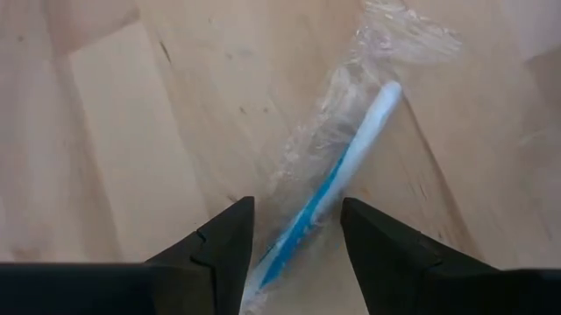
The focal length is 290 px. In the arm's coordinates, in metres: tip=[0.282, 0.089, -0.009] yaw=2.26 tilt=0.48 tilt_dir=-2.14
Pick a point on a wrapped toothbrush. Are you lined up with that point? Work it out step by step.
Wrapped toothbrush: at (337, 179)
Going straight down, the gripper lands at: (306, 207)
Offset right in the image: about 0.012 m
Offset up in the image: about 0.010 m
Image right, in the arm's axes = (cos(yaw), sin(yaw)) = (cos(2.26), sin(2.26)) = (-0.636, 0.772)
Image up, in the arm's axes = (-sin(yaw), cos(yaw)) = (-0.772, -0.636)
Move = offset right * image right + offset up * image up = 0.012 * (-0.636, 0.772) + 0.010 * (-0.772, -0.636) = (-0.015, 0.003) m
Target = tip + move = (0.282, 0.089) + (-0.015, 0.003) = (0.267, 0.092) m
Distance to move = sqrt((-0.015)^2 + 0.003^2) = 0.015 m
Lined up (within 0.02 m)? 0.015 < 0.02, so yes
